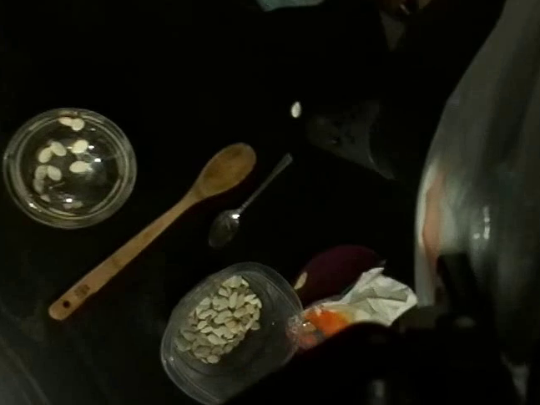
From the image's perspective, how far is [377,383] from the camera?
113 millimetres

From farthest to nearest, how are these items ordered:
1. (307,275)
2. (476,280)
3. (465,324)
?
(307,275) → (476,280) → (465,324)

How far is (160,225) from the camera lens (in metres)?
0.78

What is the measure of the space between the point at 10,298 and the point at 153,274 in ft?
0.52

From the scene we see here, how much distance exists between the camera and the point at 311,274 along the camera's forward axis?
87.4 centimetres

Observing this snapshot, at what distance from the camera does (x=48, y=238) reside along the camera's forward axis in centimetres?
72.9

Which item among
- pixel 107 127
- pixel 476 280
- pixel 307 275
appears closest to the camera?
pixel 476 280

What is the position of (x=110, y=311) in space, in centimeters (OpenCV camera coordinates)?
(-19.0, 13.3, 77.0)

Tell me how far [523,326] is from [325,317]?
76.8 centimetres

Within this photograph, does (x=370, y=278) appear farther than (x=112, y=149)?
Yes

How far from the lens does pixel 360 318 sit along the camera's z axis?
902 millimetres

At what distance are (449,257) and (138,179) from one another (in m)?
0.64

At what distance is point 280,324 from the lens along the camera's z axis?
2.758 ft

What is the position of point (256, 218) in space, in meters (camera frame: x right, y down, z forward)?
(-0.016, 0.022, 0.836)

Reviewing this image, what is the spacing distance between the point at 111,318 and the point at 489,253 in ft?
2.27

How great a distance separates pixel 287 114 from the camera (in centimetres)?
83.4

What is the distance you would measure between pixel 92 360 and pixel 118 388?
0.05 meters

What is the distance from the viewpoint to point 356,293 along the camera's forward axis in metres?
0.89

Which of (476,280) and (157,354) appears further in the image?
(157,354)

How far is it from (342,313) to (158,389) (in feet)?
0.89

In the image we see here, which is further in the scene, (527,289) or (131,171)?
(131,171)

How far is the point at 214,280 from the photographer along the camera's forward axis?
789 millimetres

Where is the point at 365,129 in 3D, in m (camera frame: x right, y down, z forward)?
(0.107, -0.081, 0.678)
